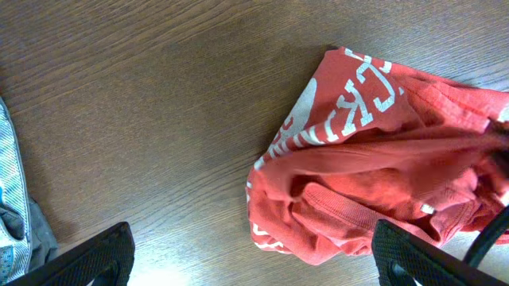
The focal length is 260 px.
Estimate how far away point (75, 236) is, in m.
0.294
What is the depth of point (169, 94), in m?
0.257
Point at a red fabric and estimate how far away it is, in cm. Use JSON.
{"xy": [380, 147], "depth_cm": 22.5}
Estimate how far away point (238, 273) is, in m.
0.311
